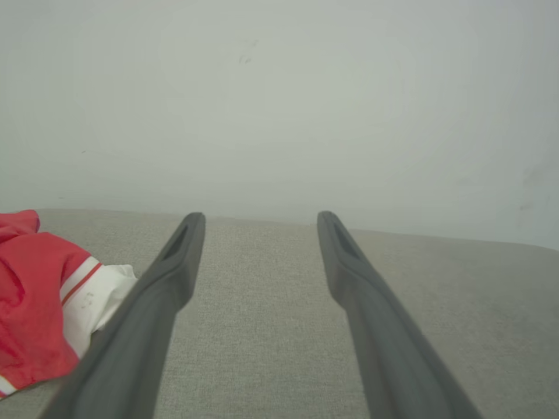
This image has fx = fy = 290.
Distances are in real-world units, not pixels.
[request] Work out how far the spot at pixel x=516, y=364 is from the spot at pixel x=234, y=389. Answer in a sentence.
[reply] In the real scene, the spot at pixel x=516, y=364 and the spot at pixel x=234, y=389 are separated by 28.4 cm, point to point.
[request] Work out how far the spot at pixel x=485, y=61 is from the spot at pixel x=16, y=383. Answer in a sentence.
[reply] In the real scene, the spot at pixel x=485, y=61 and the spot at pixel x=16, y=383 are separated by 83.7 cm, point to point.
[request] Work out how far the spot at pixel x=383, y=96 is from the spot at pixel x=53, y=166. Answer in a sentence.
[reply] In the real scene, the spot at pixel x=383, y=96 and the spot at pixel x=53, y=166 are separated by 69.6 cm, point to point.
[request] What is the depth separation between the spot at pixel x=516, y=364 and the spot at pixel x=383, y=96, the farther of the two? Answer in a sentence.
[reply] Subtracting the depth of the spot at pixel x=516, y=364 from that of the spot at pixel x=383, y=96 gives 28.8 cm.
